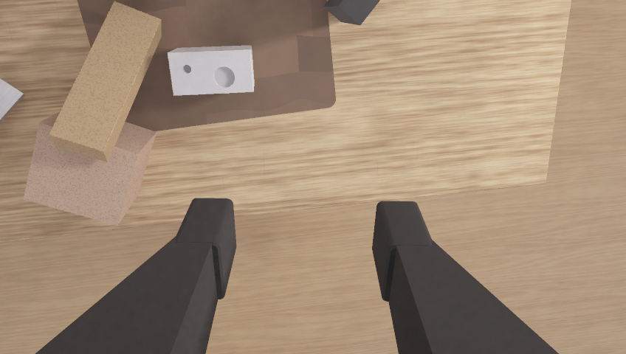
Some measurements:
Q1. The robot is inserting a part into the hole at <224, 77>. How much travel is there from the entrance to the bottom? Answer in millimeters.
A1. Around 6 millimetres.

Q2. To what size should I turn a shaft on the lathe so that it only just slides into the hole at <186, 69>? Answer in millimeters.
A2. Around 8 millimetres.

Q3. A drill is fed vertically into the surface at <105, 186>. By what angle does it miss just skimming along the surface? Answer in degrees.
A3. Around 90 deg.

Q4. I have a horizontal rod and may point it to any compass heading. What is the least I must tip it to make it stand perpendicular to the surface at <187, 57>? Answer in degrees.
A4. Around 90 deg.

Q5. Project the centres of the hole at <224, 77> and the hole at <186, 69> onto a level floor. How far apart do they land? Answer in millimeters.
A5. Around 36 millimetres.

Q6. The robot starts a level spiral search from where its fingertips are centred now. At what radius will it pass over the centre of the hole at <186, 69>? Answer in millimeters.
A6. Around 82 millimetres.

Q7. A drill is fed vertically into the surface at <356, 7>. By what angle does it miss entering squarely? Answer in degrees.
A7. Around 0 deg.

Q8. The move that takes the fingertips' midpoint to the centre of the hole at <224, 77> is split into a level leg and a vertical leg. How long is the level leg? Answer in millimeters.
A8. Around 48 millimetres.

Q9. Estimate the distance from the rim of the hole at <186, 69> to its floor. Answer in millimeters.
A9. Around 6 millimetres.

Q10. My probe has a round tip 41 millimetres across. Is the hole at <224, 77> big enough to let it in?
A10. No.

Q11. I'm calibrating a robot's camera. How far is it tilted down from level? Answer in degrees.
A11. Around 68 deg.

